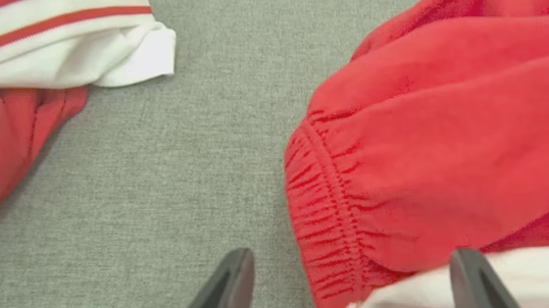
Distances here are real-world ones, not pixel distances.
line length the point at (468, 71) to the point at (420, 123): 30mm
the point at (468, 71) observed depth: 144mm
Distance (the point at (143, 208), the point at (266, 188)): 43mm
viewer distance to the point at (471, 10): 177mm
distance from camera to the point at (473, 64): 145mm
